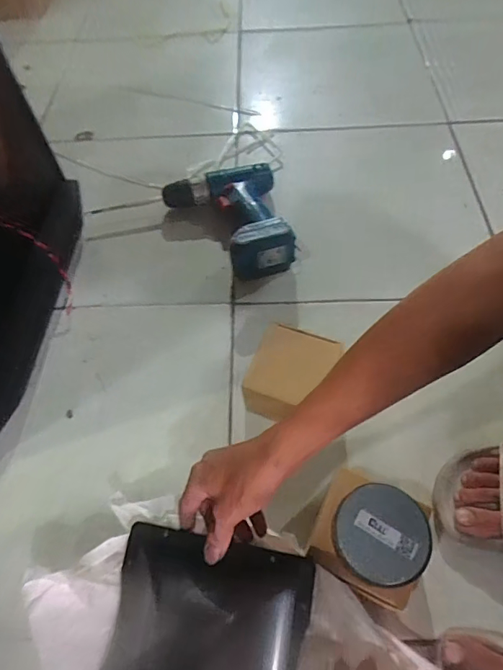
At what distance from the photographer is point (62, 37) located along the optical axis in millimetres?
1055

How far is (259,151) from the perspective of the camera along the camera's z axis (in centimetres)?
81.0

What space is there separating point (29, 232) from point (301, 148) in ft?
1.660

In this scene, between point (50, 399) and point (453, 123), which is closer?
point (50, 399)

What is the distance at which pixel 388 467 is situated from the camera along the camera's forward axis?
1.637 feet

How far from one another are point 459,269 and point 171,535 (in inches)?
13.95

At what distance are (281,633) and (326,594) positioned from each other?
0.050 metres

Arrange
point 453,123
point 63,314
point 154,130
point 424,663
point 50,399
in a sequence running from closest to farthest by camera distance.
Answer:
point 424,663, point 50,399, point 63,314, point 453,123, point 154,130

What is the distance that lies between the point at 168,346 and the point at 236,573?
0.988ft

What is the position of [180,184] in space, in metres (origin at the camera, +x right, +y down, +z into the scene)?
(-0.114, -0.241, 0.700)

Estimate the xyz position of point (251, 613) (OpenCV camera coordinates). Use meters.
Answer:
(0.000, 0.238, 0.372)

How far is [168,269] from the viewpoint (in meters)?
0.658

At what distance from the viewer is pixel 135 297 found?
0.630 m

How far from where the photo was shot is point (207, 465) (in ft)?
1.322

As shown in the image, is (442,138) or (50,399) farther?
(442,138)

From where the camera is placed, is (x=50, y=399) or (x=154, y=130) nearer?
(x=50, y=399)

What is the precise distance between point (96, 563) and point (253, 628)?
16.9 cm

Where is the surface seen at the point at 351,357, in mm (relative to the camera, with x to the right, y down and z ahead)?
(81, 19, 356)

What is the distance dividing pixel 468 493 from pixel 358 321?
0.849 ft

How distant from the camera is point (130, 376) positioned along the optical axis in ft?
1.890

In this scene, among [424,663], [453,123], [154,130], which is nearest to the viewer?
[424,663]

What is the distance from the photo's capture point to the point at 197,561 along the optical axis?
0.402m

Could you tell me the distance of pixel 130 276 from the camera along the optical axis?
654 millimetres
